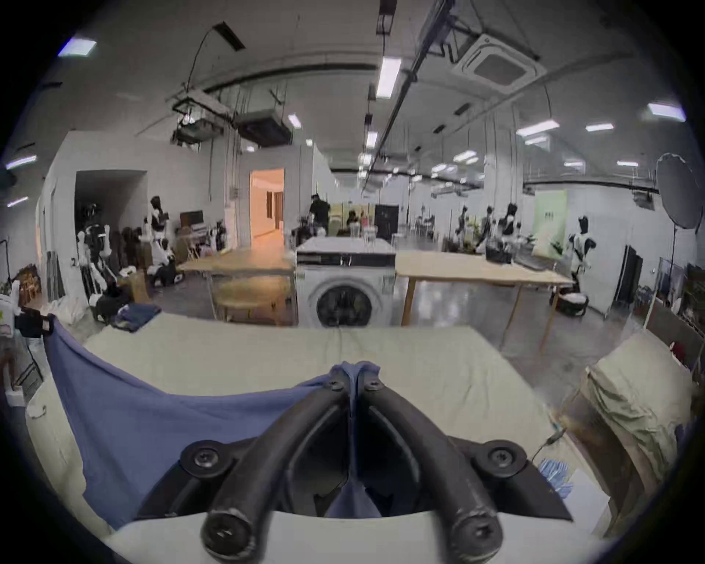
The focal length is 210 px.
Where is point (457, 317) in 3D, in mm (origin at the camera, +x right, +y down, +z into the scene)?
(1294, 434, 2340)

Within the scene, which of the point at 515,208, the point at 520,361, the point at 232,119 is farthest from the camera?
the point at 232,119

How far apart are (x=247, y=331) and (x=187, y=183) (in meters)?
5.739

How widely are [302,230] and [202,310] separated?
5.225ft

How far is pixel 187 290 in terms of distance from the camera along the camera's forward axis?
2.584m

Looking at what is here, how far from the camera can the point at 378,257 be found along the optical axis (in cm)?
118.2

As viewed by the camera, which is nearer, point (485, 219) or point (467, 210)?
point (485, 219)

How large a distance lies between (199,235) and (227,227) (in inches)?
59.67

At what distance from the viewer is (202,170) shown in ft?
14.521

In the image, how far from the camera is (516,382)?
0.531m

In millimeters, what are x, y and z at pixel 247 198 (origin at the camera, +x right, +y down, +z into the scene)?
(-3198, -2541, 5543)

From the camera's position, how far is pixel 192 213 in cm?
403.5

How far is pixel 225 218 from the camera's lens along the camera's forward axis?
16.563 ft

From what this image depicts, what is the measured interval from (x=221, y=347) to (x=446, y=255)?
177.7 cm

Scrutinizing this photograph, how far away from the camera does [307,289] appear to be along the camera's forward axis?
123.7 centimetres

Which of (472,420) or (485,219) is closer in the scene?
(472,420)

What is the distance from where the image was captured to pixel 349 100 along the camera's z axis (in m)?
5.633

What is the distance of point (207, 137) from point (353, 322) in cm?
640.9

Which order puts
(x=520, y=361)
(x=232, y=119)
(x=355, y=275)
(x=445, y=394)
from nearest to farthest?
(x=445, y=394) → (x=355, y=275) → (x=520, y=361) → (x=232, y=119)

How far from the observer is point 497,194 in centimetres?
476.1

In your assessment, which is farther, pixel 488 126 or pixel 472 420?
pixel 488 126

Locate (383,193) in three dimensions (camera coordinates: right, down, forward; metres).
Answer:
(1.151, -3.331, 7.336)

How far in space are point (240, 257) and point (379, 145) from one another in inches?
284.43
